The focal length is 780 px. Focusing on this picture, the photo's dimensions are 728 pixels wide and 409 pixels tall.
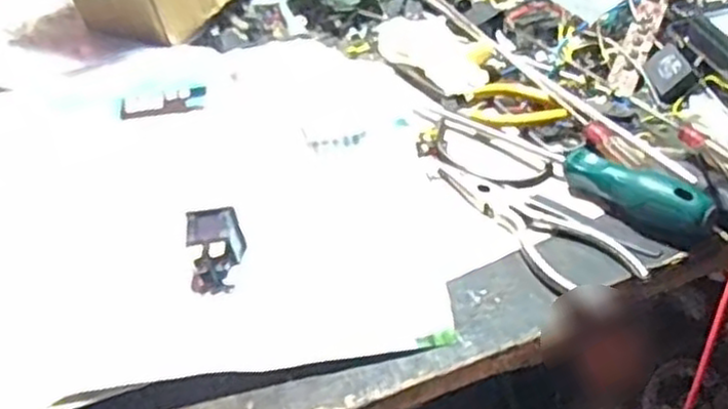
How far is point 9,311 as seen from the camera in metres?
0.448

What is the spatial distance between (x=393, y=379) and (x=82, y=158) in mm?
275

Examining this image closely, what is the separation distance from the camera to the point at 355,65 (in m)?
0.591

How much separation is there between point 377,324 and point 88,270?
0.167 metres

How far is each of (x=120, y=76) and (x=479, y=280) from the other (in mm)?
331

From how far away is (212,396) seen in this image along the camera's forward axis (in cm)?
38.4

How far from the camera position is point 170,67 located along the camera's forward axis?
613 mm

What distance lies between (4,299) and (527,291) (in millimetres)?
268

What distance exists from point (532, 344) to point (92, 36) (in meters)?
0.454

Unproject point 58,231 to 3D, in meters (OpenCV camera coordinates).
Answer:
(-0.163, 0.014, 0.490)

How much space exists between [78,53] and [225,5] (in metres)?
0.114

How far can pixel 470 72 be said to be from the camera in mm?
547

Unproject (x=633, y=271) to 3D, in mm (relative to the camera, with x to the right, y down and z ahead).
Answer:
(144, 36, 396)

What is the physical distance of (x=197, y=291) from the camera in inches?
17.23

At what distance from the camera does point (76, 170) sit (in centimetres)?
53.3

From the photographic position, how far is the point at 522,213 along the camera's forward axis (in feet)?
1.438

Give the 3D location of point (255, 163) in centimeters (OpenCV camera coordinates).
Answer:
(-6.2, -2.6, 51.5)

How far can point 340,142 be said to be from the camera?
1.713 feet
